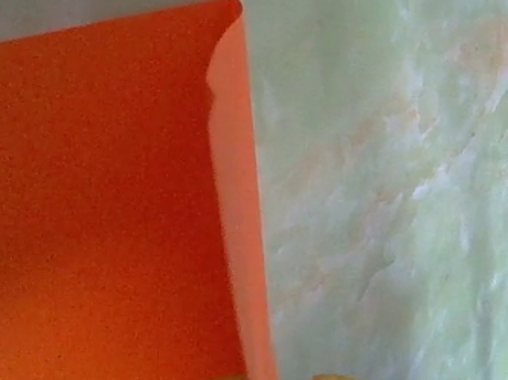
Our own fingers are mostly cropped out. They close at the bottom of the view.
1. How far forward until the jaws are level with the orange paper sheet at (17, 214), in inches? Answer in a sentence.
In the pointing direction, the distance still to close between the jaws and the orange paper sheet at (17, 214) is 0.8 inches.
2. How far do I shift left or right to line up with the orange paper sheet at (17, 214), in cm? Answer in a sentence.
Lining my fingers up with the orange paper sheet at (17, 214) takes a sideways move of 4.7 centimeters to the left.
